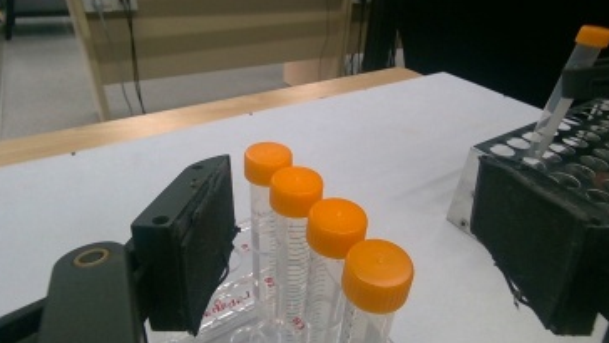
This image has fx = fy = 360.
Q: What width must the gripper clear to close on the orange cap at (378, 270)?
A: 20 mm.
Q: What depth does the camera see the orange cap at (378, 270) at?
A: 106 mm.
